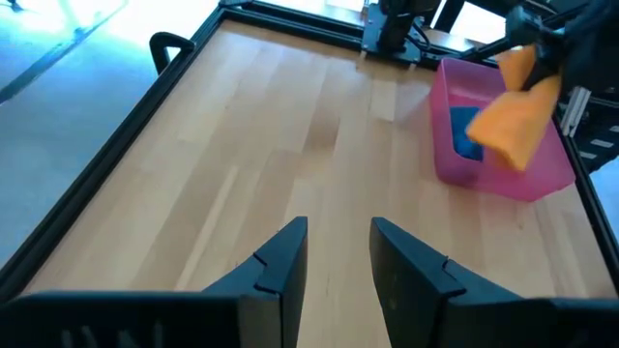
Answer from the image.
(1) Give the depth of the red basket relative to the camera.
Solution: The distance between the lens and the red basket is 17.8 inches.
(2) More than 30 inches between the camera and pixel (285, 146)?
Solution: no
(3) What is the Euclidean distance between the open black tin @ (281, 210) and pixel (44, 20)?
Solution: I don't see any open black tin in this image.
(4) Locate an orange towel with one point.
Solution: (515, 123)
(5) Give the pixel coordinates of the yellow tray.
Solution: I can't tell, because I don't see any yellow tray.
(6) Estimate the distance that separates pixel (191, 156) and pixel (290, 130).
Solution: In the real scene, pixel (191, 156) and pixel (290, 130) are separated by 6.3 inches, point to point.
